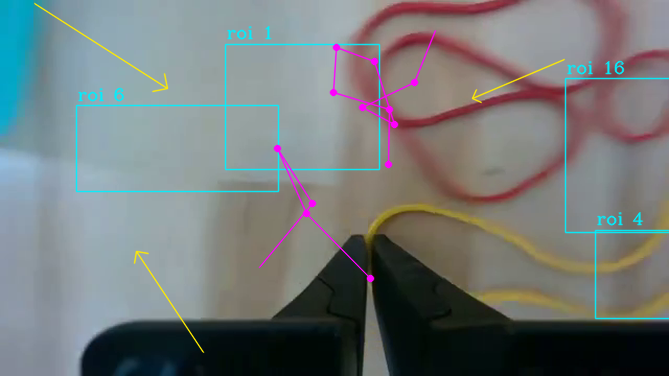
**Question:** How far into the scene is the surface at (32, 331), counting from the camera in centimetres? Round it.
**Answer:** 9 centimeters

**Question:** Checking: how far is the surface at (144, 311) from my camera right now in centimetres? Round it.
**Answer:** 9 centimeters

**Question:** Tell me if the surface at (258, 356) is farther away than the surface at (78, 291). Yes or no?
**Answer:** no

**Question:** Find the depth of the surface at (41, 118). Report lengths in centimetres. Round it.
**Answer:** 9 centimeters

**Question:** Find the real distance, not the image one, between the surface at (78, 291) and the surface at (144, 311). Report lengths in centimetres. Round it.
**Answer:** 2 centimeters

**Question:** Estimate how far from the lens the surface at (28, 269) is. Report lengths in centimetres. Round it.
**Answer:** 9 centimeters

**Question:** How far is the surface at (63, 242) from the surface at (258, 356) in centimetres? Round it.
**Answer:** 8 centimeters

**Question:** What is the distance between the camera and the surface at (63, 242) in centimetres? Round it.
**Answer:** 9 centimeters

